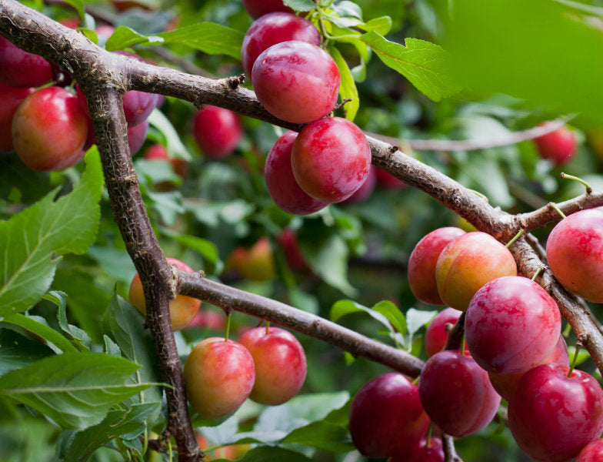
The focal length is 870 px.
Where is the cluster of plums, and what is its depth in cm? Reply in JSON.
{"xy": [303, 102], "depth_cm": 32.7}
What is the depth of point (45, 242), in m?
0.286
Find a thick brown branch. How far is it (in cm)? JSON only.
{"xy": [296, 322], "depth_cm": 37.3}
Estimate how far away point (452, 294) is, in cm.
33.2
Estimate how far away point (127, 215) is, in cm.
33.4
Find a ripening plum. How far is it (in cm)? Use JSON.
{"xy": [511, 325], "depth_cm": 30.3}
